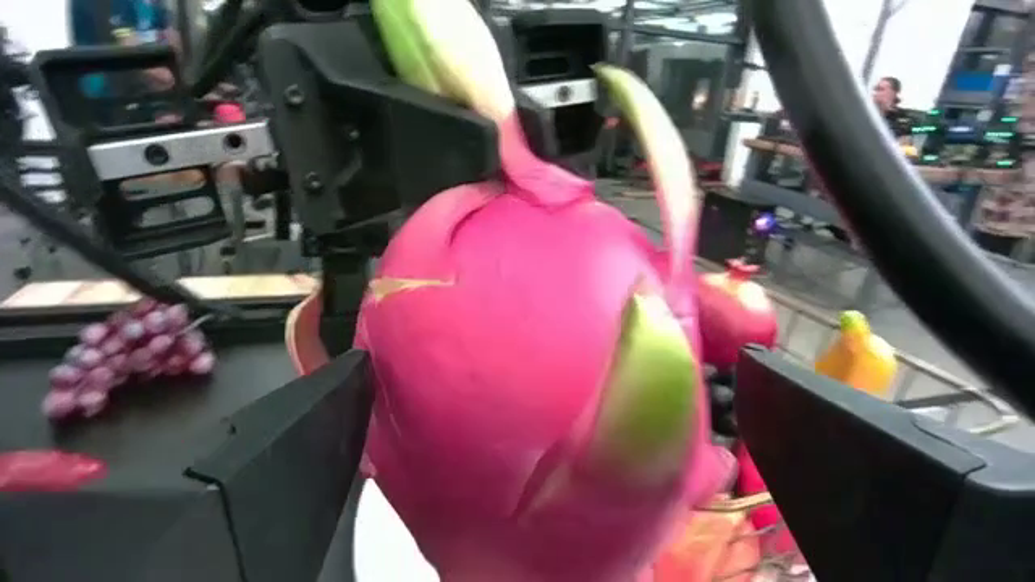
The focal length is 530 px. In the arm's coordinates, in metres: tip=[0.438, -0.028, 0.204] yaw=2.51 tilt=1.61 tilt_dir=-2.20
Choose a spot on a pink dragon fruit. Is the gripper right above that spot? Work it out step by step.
Pink dragon fruit: pixel (544, 459)
Spot straight below the gripper: (565, 375)
Error right in the picture ≈ -0.004 m
Error up in the picture ≈ -0.018 m
Picture right, in the arm's axes = (cos(yaw), sin(yaw)) = (cos(2.51), sin(2.51)) = (-0.807, 0.590)
Picture up, in the arm's axes = (-sin(yaw), cos(yaw)) = (-0.590, -0.807)
Move = error right × picture right + error up × picture up = -0.004 × (-0.807, 0.590) + (-0.018) × (-0.590, -0.807) = (0.014, 0.012) m
New position = tip + move = (0.438, -0.028) + (0.014, 0.012) = (0.452, -0.016) m
Length of the move = √(0.014² + 0.012²) = 0.018 m
Lined up (within 0.02 m)? 0.018 < 0.02, so yes
